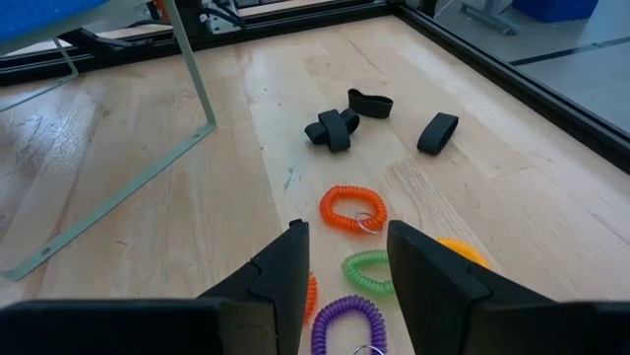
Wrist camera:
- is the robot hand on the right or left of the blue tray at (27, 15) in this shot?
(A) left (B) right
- B
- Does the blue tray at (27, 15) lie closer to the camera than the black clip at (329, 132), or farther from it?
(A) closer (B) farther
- A
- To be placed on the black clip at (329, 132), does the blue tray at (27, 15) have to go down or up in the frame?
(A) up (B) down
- B
